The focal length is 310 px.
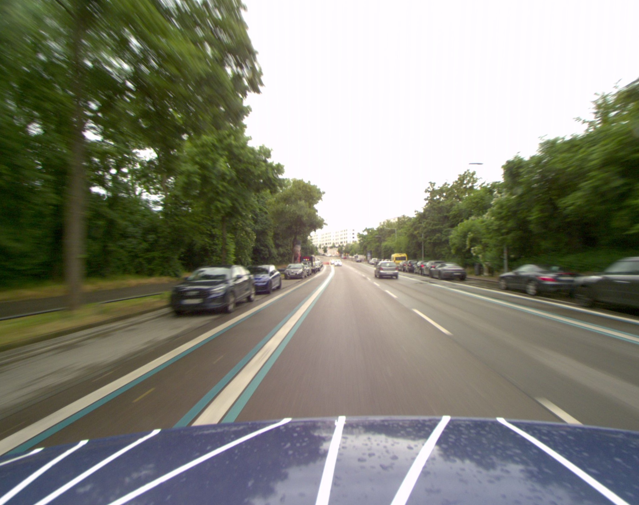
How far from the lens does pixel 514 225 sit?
17.2 m

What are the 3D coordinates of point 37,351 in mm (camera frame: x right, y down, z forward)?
(-5489, 1936, 6449)

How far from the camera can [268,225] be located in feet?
152

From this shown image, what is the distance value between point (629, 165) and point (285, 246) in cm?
5109

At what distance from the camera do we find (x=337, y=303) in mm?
11566

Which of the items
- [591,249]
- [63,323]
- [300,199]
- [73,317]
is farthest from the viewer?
[300,199]

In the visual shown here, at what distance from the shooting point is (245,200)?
67.2 ft

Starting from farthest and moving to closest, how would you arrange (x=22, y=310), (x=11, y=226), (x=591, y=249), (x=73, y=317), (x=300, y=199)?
(x=300, y=199) > (x=591, y=249) > (x=11, y=226) > (x=22, y=310) > (x=73, y=317)

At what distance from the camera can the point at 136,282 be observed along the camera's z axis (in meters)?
18.7

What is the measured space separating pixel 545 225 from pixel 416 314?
1384cm

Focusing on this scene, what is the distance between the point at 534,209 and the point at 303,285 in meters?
14.5

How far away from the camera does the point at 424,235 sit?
142 ft

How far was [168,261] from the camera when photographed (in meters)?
23.1

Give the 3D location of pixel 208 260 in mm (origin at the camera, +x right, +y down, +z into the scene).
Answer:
(-10236, 827, 29765)

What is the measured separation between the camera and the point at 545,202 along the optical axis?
15.6 m

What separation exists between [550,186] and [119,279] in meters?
25.3

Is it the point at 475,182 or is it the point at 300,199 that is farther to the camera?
the point at 300,199

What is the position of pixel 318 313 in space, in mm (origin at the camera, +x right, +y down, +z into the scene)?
(13, 1911, 9647)

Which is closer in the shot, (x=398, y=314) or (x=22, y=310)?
(x=398, y=314)

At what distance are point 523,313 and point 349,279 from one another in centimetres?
1659

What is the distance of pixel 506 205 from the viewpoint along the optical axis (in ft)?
56.1

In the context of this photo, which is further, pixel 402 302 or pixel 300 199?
pixel 300 199

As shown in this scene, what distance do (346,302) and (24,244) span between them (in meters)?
12.4
